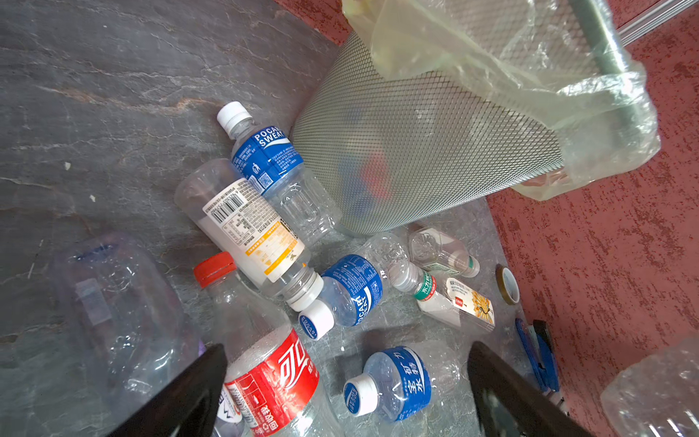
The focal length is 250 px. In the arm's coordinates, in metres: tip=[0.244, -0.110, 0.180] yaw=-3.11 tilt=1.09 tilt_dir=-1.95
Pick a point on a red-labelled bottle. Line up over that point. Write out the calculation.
Red-labelled bottle: pixel (272, 378)
Where the gripper would land: (244, 358)
Offset right in the image ~ 0.022 m
Offset up in the image ~ -0.012 m
Image right, in the arm's axes = (cos(yaw), sin(yaw)) = (cos(-3.11), sin(-3.11)) = (-1.000, -0.032)
Image up, in the arm's axes = (-sin(yaw), cos(yaw)) = (0.032, -1.000)
Move = offset right * image right + offset up * image up = 0.022 * (-1.000, -0.032) + (-0.012) * (0.032, -1.000) = (-0.022, 0.011) m
Goal = tip + move = (0.244, -0.110) + (-0.022, 0.011) = (0.222, -0.099) m
Length of the move = sqrt((-0.022)**2 + 0.011**2) = 0.025 m
Lined up already (within 0.02 m)? 0.025 >= 0.02, so no
